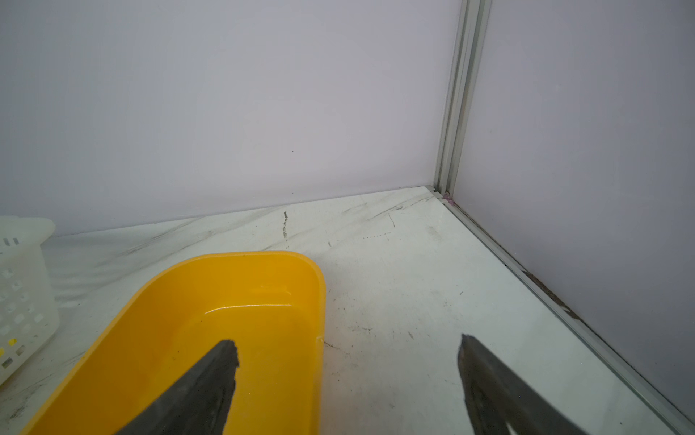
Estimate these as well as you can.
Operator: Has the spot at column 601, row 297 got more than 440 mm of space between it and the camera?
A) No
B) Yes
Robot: A
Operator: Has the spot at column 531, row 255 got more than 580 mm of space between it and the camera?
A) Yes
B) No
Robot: B
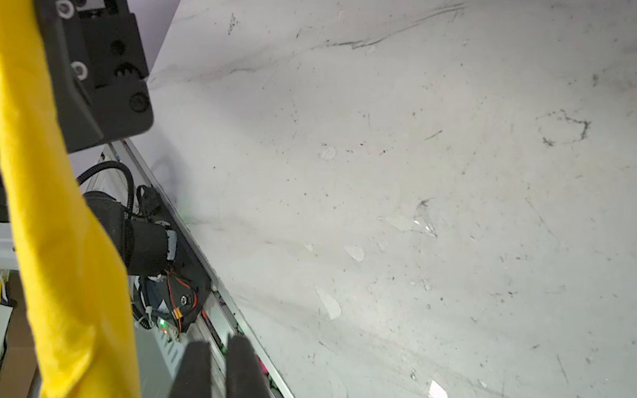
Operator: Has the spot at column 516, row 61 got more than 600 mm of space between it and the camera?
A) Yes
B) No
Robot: B
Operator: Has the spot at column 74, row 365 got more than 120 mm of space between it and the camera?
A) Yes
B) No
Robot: B
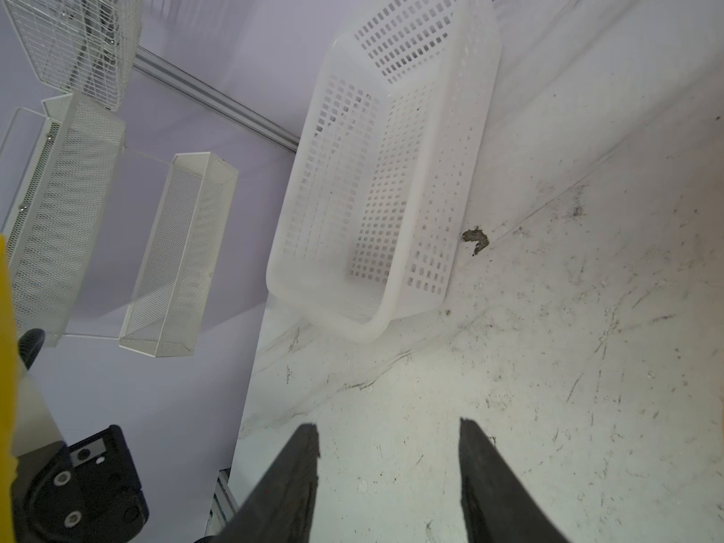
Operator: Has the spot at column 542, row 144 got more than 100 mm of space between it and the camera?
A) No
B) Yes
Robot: B
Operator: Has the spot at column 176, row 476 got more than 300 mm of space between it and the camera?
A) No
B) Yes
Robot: B
